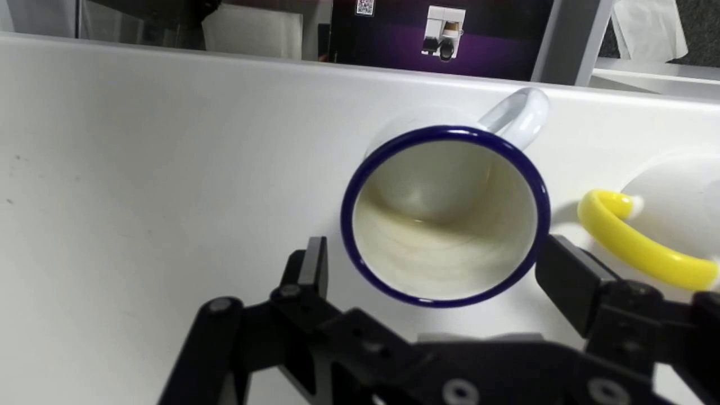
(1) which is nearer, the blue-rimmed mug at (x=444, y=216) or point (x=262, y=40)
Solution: The blue-rimmed mug at (x=444, y=216)
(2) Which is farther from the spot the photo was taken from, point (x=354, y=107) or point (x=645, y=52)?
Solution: Point (x=645, y=52)
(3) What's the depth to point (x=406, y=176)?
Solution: 238 millimeters
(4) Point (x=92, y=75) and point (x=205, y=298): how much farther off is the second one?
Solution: 66 millimeters
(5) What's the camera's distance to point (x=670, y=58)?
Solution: 991 millimeters
